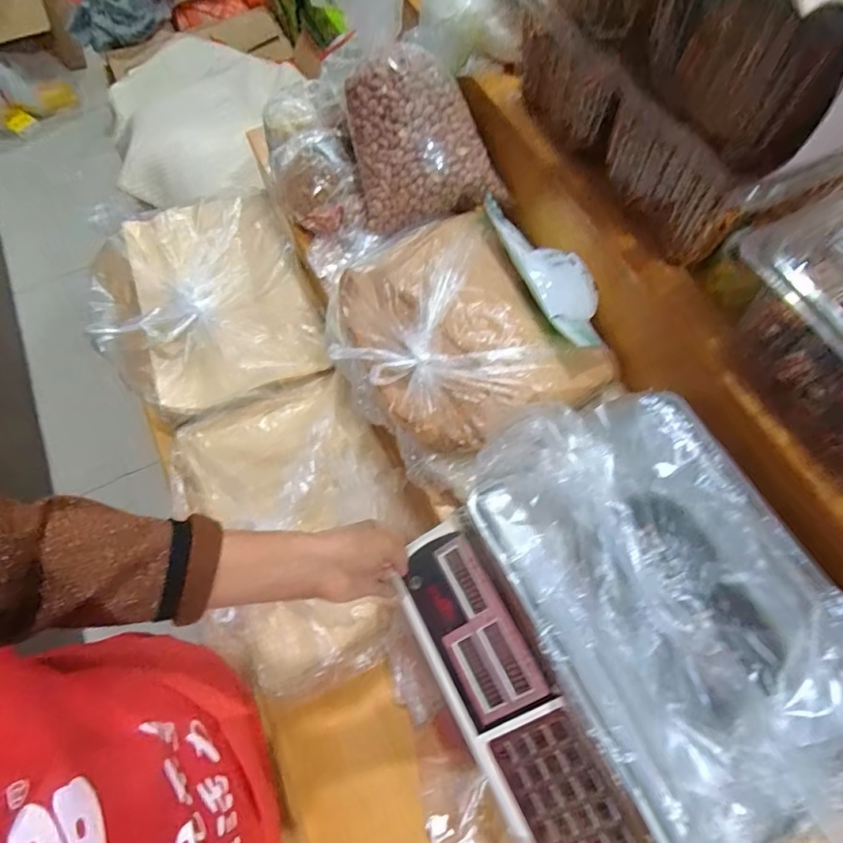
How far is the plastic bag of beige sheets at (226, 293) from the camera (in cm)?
82.4
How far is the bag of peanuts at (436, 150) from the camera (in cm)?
68.7
